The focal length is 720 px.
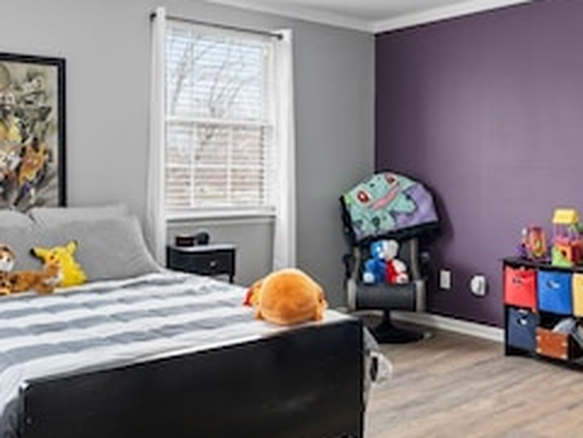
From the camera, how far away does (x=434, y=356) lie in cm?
480

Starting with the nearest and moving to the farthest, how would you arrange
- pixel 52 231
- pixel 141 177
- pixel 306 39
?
pixel 52 231
pixel 141 177
pixel 306 39

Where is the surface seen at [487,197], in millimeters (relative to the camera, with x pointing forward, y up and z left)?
(5233, 168, -1428)

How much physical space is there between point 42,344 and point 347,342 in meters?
1.17

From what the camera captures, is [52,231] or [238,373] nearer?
[238,373]

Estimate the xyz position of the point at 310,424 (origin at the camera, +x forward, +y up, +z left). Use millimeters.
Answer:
(2886, -797, -79)

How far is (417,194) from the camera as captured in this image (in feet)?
18.0

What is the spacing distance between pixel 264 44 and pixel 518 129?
6.35ft

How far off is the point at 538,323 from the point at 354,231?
1571 millimetres

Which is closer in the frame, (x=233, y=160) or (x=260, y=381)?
(x=260, y=381)

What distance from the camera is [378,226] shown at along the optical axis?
5475 millimetres

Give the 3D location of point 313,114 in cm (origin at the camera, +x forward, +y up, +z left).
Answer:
(560, 82, -17)

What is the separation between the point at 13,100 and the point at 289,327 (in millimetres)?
2298

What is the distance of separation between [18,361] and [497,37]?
3.98 metres

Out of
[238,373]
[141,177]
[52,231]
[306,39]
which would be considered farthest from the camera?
[306,39]

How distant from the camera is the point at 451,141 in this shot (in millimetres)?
5450

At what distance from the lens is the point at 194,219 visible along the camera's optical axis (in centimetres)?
495

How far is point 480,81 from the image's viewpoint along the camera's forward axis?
5213mm

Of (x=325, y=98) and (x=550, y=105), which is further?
(x=325, y=98)

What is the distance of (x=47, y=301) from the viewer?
3.38 m

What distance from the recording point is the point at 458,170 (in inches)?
213

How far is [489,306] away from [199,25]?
2.87 metres

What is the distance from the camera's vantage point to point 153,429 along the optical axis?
95.5 inches
